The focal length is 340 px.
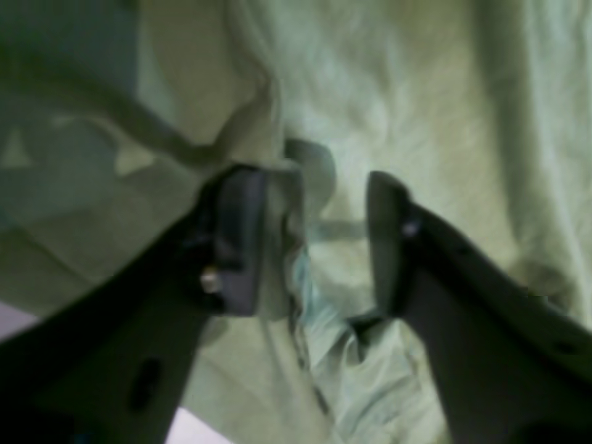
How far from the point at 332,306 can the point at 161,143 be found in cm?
9.8

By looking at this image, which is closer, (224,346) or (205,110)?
(205,110)

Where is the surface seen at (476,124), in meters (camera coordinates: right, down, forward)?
(0.077, -0.041, 0.139)

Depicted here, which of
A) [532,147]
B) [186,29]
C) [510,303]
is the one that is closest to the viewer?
[510,303]

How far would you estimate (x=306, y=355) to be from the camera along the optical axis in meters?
0.156

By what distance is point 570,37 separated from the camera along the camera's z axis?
0.420 feet

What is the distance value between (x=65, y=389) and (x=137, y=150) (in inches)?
3.09

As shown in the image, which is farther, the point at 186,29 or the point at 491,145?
the point at 491,145

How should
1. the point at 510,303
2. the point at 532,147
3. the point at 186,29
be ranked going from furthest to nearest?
the point at 532,147 > the point at 186,29 > the point at 510,303

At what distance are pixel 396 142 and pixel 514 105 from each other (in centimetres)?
5.0

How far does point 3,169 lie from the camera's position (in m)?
0.102

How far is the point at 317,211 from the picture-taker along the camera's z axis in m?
0.133

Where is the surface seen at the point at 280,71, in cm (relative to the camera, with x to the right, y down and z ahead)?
(-0.5, -4.8, 10.8)

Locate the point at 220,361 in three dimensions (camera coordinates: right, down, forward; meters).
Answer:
(-0.033, 0.062, 0.152)

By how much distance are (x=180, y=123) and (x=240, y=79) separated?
2.3 cm

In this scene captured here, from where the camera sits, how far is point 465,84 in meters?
0.134

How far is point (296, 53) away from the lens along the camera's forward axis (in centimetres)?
11.3

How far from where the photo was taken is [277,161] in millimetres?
116

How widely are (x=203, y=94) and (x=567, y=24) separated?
0.141 metres

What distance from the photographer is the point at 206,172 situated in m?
0.115

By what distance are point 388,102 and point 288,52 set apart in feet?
0.150

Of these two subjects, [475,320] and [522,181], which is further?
[522,181]

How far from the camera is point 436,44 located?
0.427 ft
